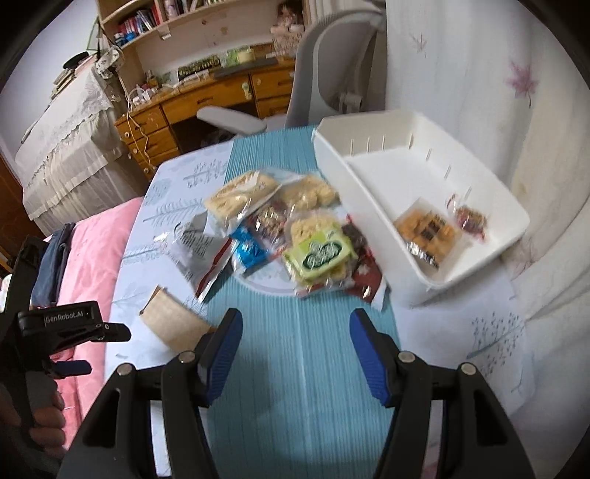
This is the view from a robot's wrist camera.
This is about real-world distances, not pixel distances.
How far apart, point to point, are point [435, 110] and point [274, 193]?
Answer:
39.9 cm
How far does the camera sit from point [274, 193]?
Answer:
31.4 cm
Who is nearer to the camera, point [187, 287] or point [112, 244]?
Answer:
Point [187, 287]
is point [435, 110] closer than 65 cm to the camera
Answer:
Yes
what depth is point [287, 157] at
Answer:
42.7 cm
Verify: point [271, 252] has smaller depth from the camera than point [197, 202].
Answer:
Yes
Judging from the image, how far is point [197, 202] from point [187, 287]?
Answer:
17.3 cm
